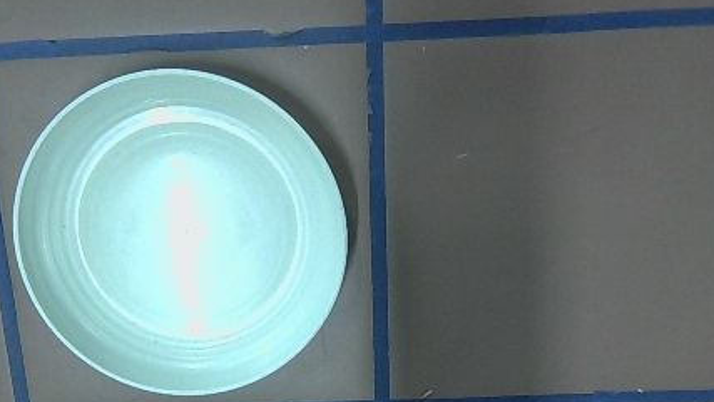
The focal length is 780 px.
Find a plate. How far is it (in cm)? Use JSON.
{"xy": [181, 221], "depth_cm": 47.7}
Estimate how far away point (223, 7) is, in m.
0.451
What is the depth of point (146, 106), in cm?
45.3
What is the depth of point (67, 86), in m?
0.464
